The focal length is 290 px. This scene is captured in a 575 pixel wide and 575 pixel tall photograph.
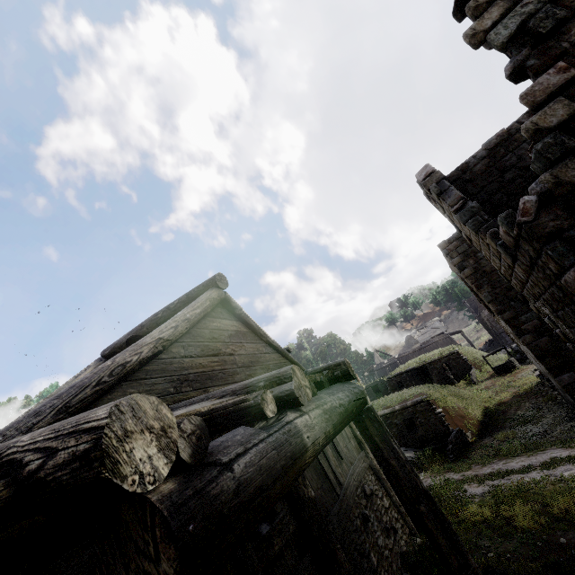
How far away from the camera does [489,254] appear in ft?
27.6

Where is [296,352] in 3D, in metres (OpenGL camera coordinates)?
(1.47, -11.19, -49.38)

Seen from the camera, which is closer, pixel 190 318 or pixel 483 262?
pixel 190 318

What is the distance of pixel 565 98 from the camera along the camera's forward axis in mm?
4059

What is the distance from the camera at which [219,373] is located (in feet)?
19.4

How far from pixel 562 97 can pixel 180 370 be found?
23.5 feet

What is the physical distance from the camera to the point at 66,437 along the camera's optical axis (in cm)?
141

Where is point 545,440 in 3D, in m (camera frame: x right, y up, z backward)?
(11.15, -6.61, -12.41)

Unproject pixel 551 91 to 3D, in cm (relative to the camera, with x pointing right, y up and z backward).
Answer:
(379, 282, -414)

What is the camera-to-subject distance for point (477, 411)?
18.8 metres

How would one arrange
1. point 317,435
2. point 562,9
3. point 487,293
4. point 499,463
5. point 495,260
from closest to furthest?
point 317,435, point 562,9, point 495,260, point 499,463, point 487,293

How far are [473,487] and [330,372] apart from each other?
1010 centimetres

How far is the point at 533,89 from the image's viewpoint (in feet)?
14.0

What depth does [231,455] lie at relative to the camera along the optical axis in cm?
183

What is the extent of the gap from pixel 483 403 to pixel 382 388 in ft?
55.5

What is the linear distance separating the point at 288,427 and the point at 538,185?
4761 millimetres

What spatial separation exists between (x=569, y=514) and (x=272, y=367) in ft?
27.3

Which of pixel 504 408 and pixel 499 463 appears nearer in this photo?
pixel 499 463

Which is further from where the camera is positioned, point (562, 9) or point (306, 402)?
point (562, 9)

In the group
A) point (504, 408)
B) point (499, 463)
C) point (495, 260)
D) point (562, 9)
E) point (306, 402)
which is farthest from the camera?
point (504, 408)

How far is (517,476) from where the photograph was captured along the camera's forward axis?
1015 cm

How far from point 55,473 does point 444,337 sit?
5674 centimetres

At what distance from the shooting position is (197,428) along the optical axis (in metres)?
1.73
